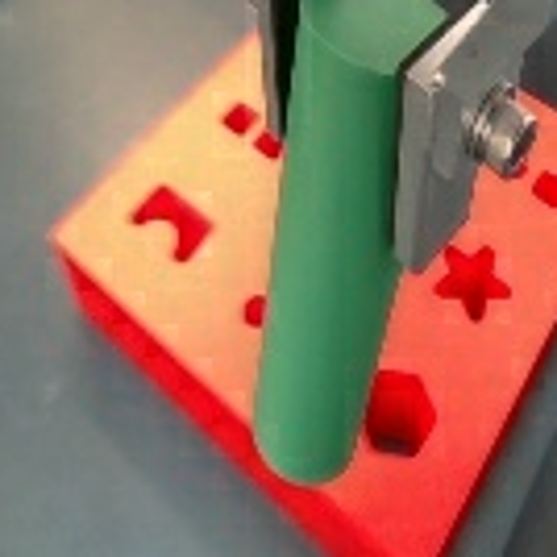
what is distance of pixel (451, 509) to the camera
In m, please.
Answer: Roughly 0.265m from the viewpoint.
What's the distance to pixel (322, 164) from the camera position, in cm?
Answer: 13.4cm.
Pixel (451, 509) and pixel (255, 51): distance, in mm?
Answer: Close to 247mm.
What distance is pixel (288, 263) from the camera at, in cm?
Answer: Depth: 15.5cm.
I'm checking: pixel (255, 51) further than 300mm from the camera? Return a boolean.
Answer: true
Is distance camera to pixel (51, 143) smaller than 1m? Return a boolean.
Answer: true
